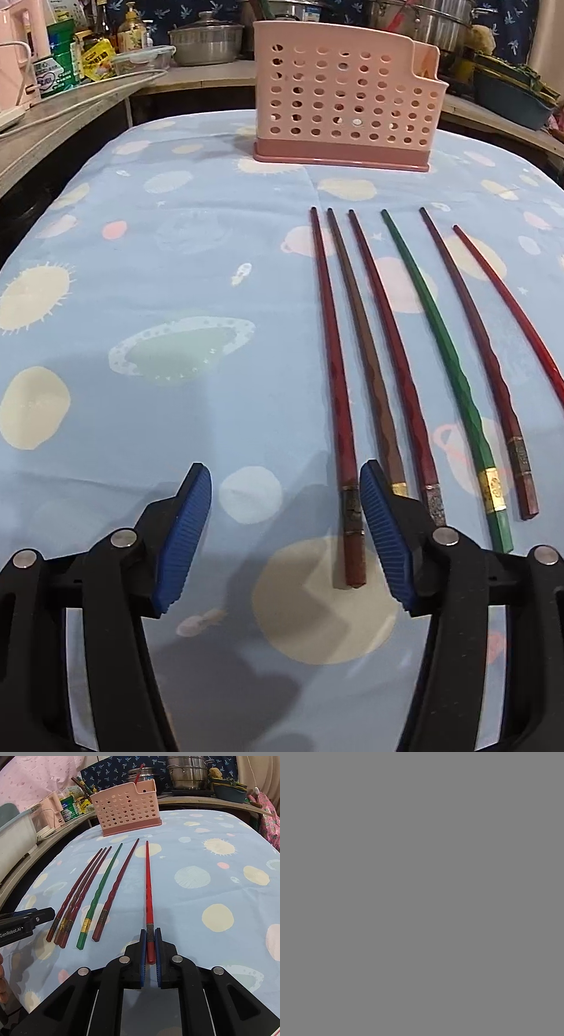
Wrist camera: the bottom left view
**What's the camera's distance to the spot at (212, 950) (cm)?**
10.0 centimeters

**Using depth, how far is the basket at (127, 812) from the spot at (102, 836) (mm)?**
117 millimeters

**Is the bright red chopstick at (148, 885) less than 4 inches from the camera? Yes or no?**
No

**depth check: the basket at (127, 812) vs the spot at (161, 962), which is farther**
The basket at (127, 812)

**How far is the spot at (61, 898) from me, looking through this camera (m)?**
0.214 meters

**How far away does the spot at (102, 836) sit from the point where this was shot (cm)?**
39.0 centimeters

